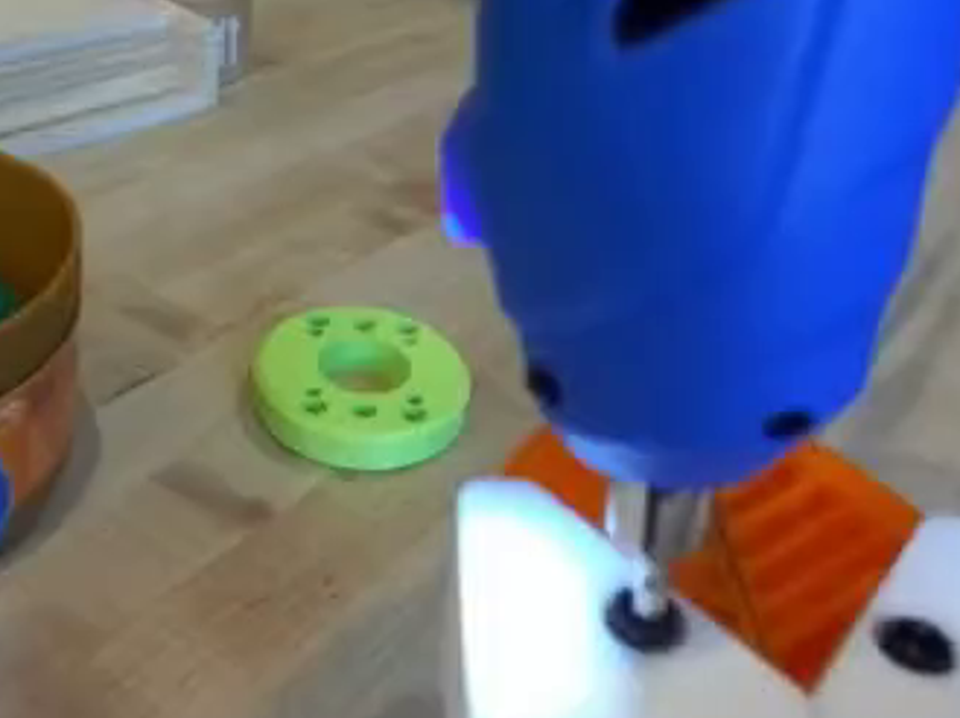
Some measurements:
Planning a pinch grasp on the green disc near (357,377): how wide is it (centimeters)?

8.6 centimetres

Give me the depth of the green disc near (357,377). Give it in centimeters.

44.7 centimetres

